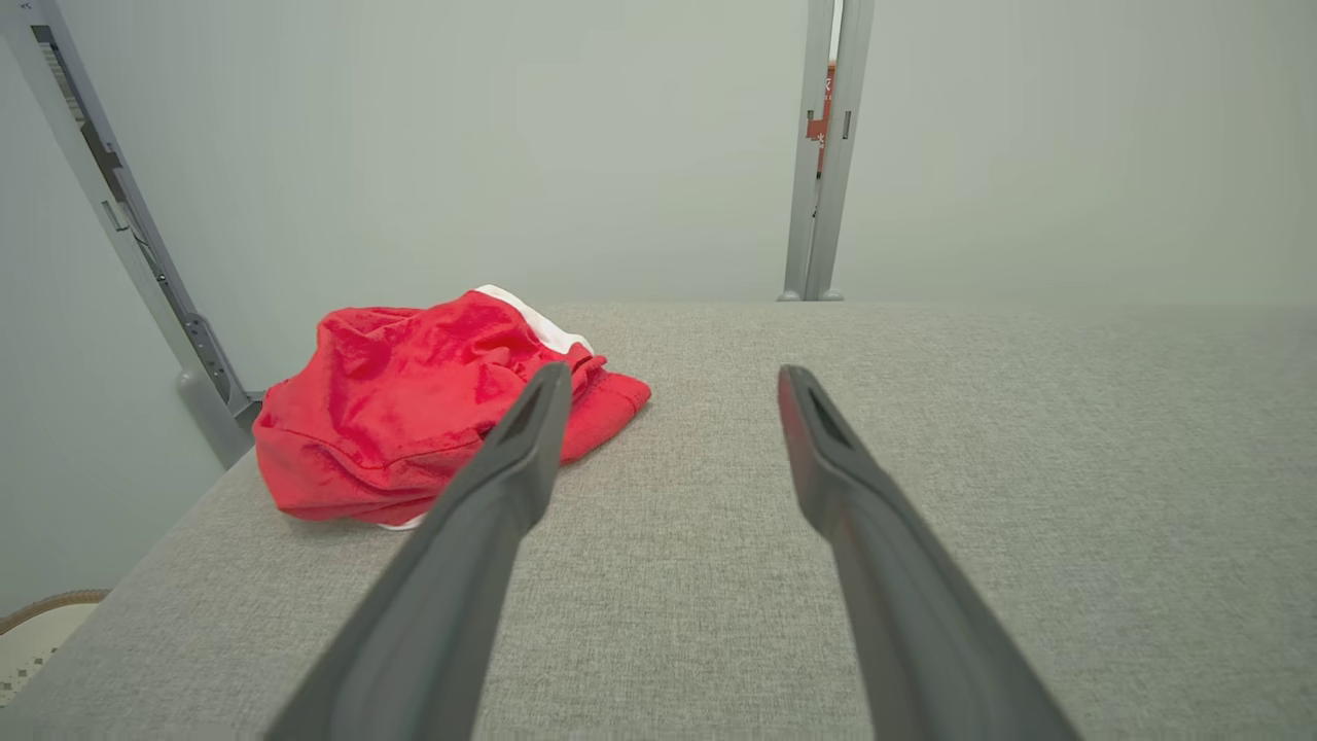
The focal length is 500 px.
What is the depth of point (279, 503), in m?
0.234
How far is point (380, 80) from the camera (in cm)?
63.8
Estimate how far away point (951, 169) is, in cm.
68.8
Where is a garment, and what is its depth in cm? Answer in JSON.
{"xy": [372, 425], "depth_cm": 24.6}
